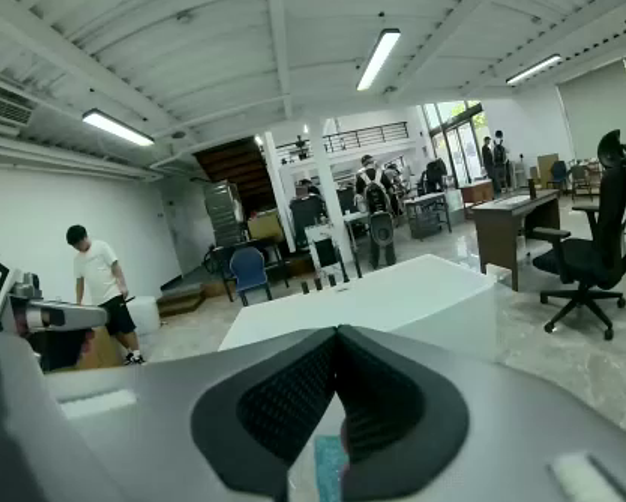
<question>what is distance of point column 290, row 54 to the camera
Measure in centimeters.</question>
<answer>Somewhere near 203.3 centimeters.</answer>
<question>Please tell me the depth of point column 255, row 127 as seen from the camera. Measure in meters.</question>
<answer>3.592 meters or so.</answer>
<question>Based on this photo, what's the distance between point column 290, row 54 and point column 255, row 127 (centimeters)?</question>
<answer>Close to 172.4 centimeters.</answer>
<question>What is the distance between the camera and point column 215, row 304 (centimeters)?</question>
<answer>Roughly 376.7 centimeters.</answer>
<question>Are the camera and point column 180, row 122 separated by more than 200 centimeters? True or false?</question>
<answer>true</answer>
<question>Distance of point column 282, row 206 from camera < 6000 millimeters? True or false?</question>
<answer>true</answer>
